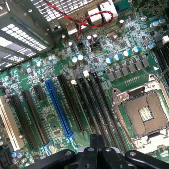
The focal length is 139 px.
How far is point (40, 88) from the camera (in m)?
0.215
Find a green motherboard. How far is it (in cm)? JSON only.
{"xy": [106, 53], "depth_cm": 20.7}
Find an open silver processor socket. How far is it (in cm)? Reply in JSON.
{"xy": [145, 114], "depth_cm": 20.2}
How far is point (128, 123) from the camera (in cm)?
20.5
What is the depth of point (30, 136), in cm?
21.4
